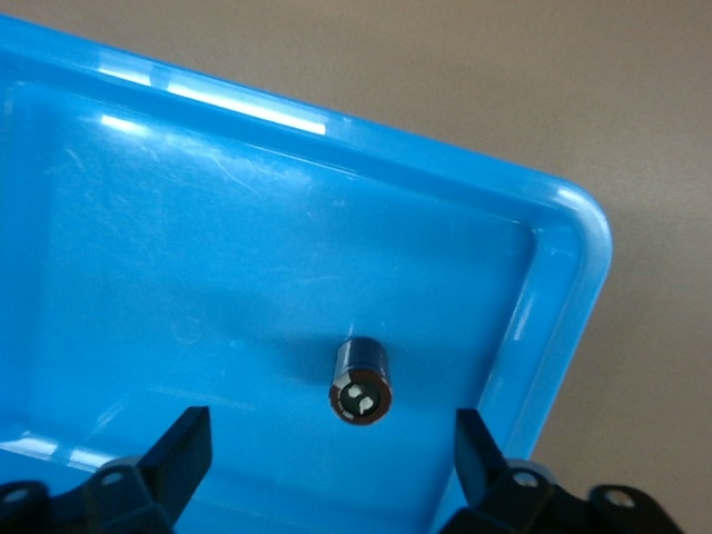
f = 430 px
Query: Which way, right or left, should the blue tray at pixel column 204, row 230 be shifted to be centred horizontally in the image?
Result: Right.
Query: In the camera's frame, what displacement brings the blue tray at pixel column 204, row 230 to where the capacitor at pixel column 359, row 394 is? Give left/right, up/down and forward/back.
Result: Right by 8.3 centimetres, down by 8.0 centimetres, back by 2.6 centimetres.
